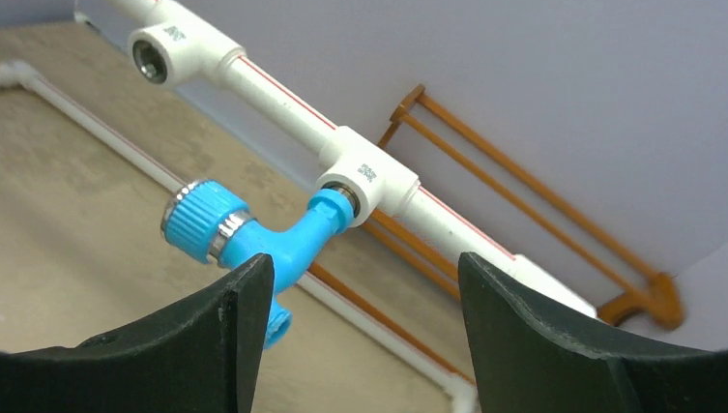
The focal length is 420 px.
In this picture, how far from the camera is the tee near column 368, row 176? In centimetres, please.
about 25.5 cm
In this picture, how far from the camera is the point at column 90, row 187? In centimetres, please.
about 61.5 cm
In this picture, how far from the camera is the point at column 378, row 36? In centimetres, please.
about 63.4 cm
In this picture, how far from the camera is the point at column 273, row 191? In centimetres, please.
about 77.9 cm
